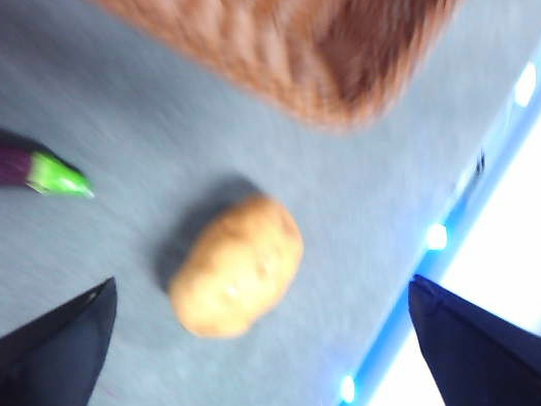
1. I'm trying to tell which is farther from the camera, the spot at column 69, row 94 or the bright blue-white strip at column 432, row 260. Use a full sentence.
Ranking the spot at column 69, row 94 and the bright blue-white strip at column 432, row 260 by depth, the farther comes out as the bright blue-white strip at column 432, row 260.
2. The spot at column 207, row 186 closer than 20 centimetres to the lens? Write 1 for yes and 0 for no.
0
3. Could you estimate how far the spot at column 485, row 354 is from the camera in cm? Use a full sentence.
The depth at the spot at column 485, row 354 is 10.0 centimetres.
